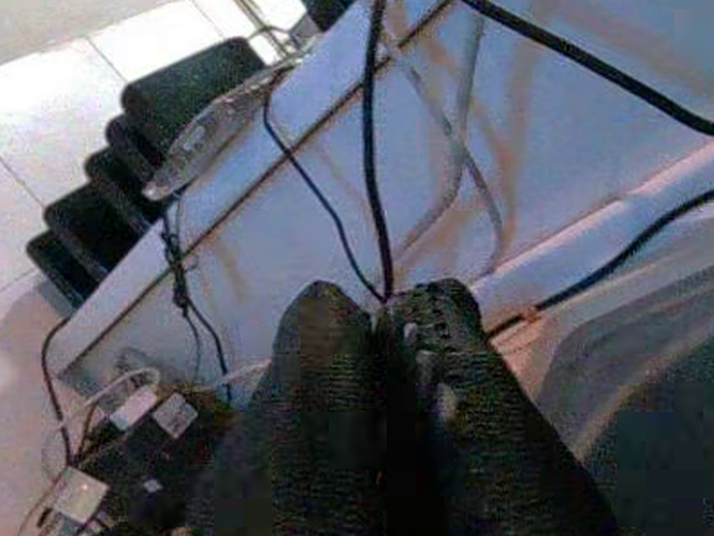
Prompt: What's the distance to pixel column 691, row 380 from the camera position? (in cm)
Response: 34 centimetres

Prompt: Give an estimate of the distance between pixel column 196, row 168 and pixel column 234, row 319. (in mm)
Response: 176 millimetres

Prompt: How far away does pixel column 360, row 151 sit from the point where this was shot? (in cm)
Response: 48 centimetres

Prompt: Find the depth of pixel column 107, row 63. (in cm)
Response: 109 centimetres

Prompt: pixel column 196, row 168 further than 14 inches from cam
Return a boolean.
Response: true

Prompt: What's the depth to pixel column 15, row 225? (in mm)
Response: 905 millimetres

